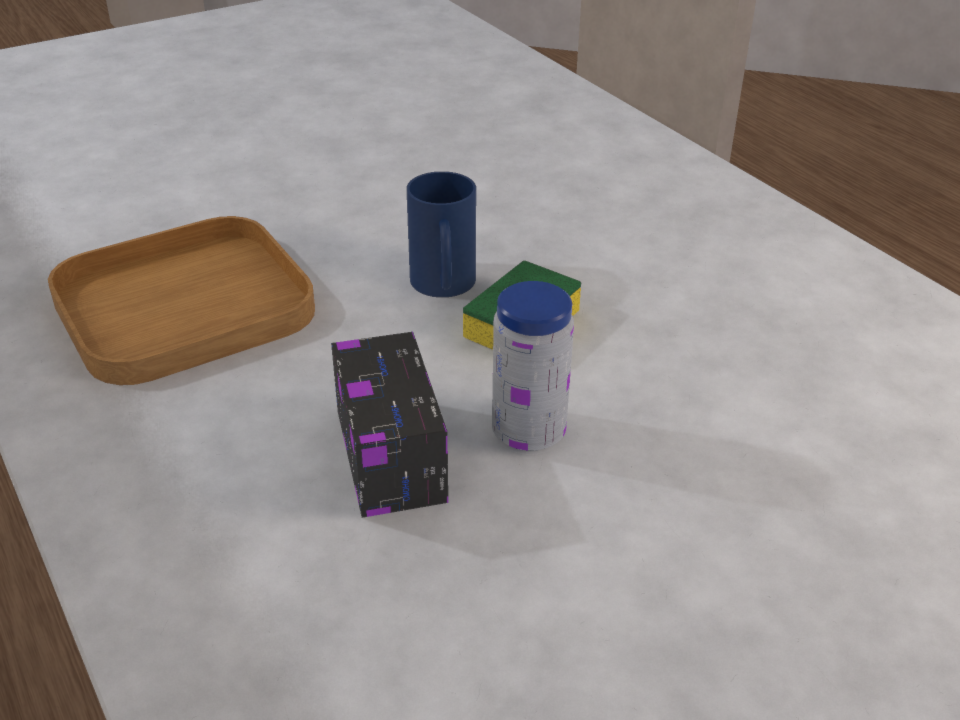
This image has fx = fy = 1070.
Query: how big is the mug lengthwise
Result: 5.0 inches
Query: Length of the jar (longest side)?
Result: 5.6 inches
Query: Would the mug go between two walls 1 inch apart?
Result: No
